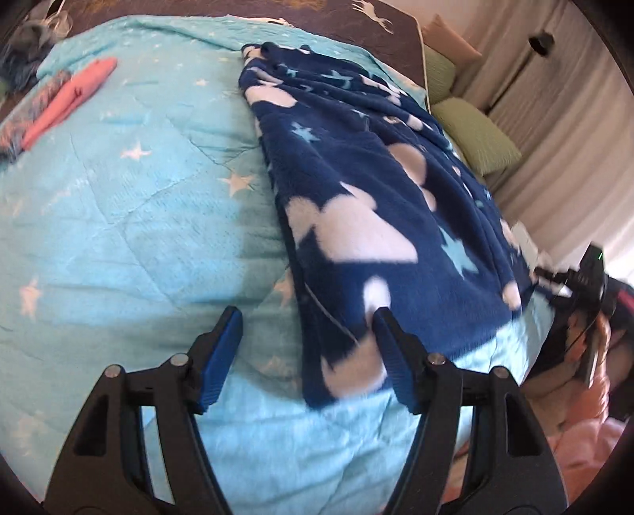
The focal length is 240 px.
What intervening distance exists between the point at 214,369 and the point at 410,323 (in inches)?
3.76

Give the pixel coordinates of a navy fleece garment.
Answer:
(369, 206)

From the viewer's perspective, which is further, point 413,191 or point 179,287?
point 413,191

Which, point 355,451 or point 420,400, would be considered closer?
point 420,400

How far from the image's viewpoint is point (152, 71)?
264mm

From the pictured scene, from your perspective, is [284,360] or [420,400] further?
[284,360]

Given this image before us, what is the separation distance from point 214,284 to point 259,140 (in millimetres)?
136

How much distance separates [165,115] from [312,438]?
0.962ft

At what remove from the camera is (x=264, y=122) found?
0.609 ft

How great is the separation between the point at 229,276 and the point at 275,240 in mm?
36

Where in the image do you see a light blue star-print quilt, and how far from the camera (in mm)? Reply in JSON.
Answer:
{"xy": [119, 222], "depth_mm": 116}

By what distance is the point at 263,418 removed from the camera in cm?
9.0

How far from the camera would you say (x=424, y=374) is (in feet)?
0.221

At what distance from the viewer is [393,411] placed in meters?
0.110

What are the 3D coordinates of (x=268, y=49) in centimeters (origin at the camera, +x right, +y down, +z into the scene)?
(-6.0, -31.8, 28.1)

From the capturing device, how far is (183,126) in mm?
187

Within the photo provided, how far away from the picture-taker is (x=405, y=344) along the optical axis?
0.081 meters

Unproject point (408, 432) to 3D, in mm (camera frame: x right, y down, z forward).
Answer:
(60, 106, 105)

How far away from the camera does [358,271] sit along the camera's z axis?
11.0 cm
